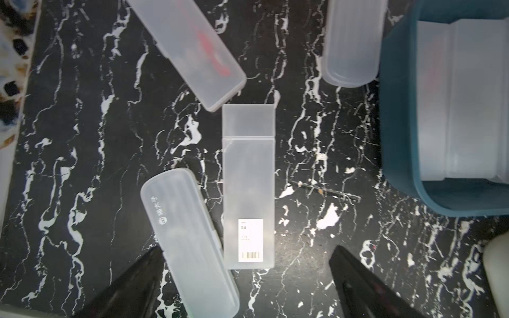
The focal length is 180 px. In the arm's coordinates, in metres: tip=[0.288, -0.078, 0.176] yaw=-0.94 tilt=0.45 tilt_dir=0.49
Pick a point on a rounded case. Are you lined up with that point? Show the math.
Rounded case: at (187, 239)
Where the gripper would land: (242, 193)
Offset right in the picture: about -0.076 m
Offset up in the picture: about -0.062 m
Picture right, in the arm's axes = (cos(yaw), sin(yaw)) = (cos(-0.94), sin(-0.94)) = (0.590, -0.808)
Picture up, in the arm's axes = (-sin(yaw), cos(yaw)) = (0.808, 0.590)
Move = offset right * picture right + offset up * picture up = -0.076 * (0.590, -0.808) + (-0.062) * (0.808, 0.590) = (-0.095, 0.025) m
Target = tip + move = (0.288, -0.078) + (-0.095, 0.025) = (0.193, -0.053) m
Distance to move = sqrt((-0.095)^2 + 0.025^2) = 0.098 m
Lined up (within 0.02 m)? 0.098 >= 0.02, so no
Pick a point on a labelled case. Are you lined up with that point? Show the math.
Labelled case: at (248, 186)
Where the gripper would land: (242, 193)
Offset right in the picture: about 0.008 m
Offset up in the picture: about 0.008 m
Picture right, in the arm's axes = (cos(yaw), sin(yaw)) = (cos(-0.94), sin(-0.94)) = (0.590, -0.808)
Picture up, in the arm's axes = (-sin(yaw), cos(yaw)) = (0.808, 0.590)
Move = offset right * picture right + offset up * picture up = 0.008 * (0.590, -0.808) + 0.008 * (0.808, 0.590) = (0.011, -0.002) m
Target = tip + move = (0.288, -0.078) + (0.011, -0.002) = (0.299, -0.080) m
Distance to move = sqrt(0.011^2 + (-0.002)^2) = 0.011 m
Lined up (within 0.02 m)? 0.011 < 0.02, so yes
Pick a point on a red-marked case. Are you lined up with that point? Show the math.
Red-marked case: at (190, 49)
Where the gripper would land: (242, 193)
Offset right in the picture: about -0.064 m
Offset up in the picture: about 0.175 m
Picture right, in the arm's axes = (cos(yaw), sin(yaw)) = (cos(-0.94), sin(-0.94)) = (0.590, -0.808)
Picture up, in the arm's axes = (-sin(yaw), cos(yaw)) = (0.808, 0.590)
Move = offset right * picture right + offset up * picture up = -0.064 * (0.590, -0.808) + 0.175 * (0.808, 0.590) = (0.104, 0.155) m
Target = tip + move = (0.288, -0.078) + (0.104, 0.155) = (0.392, 0.077) m
Distance to move = sqrt(0.104^2 + 0.155^2) = 0.187 m
Lined up (within 0.02 m)? 0.187 >= 0.02, so no
